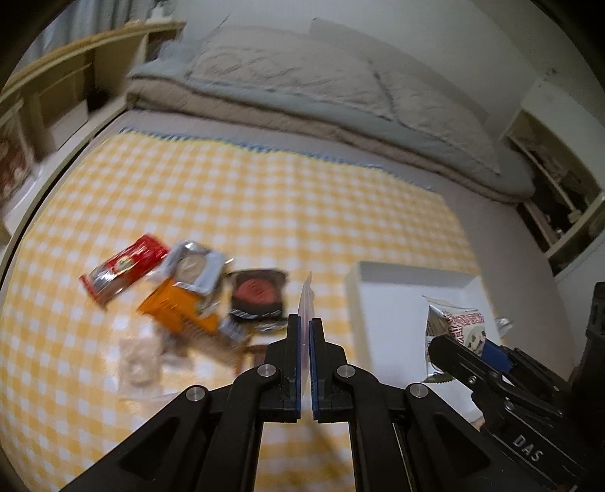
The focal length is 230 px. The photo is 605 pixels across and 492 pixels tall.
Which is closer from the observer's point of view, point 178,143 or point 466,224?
point 178,143

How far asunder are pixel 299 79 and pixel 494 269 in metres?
0.864

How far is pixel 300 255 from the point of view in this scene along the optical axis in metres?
0.397

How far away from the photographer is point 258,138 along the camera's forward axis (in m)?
0.595

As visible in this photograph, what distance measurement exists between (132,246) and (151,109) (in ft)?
1.934

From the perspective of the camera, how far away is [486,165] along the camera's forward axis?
0.716 m

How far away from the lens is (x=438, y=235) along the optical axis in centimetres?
53.3

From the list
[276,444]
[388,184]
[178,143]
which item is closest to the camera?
[276,444]

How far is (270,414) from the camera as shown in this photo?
6.3 cm

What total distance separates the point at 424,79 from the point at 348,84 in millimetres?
561

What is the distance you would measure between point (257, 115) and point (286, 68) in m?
0.205

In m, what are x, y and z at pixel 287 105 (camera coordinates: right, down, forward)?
(-0.029, -0.461, 0.591)

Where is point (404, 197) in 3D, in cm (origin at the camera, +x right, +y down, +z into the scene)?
(28.5, -16.9, 57.2)

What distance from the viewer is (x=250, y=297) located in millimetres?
300

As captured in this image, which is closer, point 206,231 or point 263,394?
point 263,394

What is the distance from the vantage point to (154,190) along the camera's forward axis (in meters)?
0.383

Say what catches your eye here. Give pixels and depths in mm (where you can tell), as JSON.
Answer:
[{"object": "yellow-and-white checked cloth", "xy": [242, 197], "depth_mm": 436}, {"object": "wooden shelf", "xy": [68, 76]}]

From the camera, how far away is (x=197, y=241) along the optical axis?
0.361 metres
